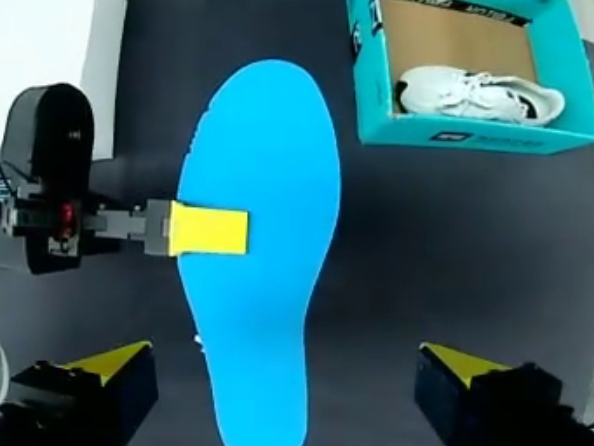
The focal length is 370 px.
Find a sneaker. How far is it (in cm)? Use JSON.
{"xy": [429, 91], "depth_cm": 49.9}
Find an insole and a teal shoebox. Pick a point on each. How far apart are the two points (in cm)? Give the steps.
Insole: at (263, 157), depth ≈ 19.4 cm
Teal shoebox: at (422, 6), depth ≈ 56.6 cm
Gap in the image plane ≈ 44.4 cm
Depth gap = 56.6 − 19.4 = 37.2 cm
Total distance = √(gap in the image plane² + depth gap²) = √(44.4² + 37.2²) = 57.9 cm
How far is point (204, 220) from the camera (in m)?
0.176
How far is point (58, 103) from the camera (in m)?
0.175
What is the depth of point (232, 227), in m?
0.184
